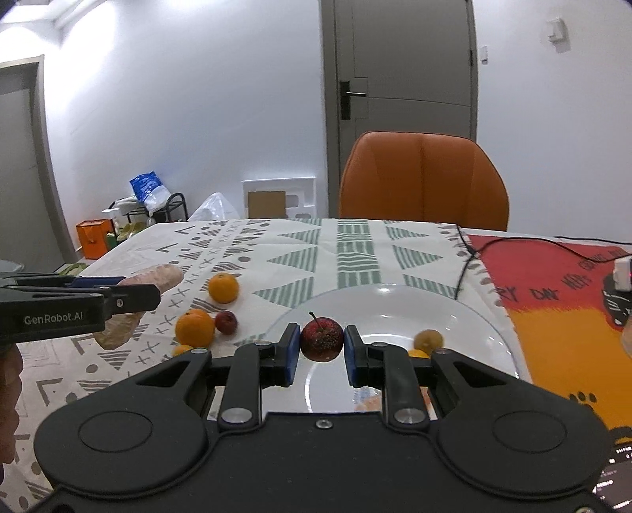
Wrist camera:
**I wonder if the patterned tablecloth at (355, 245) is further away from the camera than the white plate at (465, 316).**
yep

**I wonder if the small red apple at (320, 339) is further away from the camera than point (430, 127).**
nope

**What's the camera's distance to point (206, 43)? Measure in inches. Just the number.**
52.9

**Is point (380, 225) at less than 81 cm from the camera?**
yep

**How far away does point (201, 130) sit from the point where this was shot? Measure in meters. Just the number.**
1.627

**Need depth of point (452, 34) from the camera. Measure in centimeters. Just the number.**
118.9

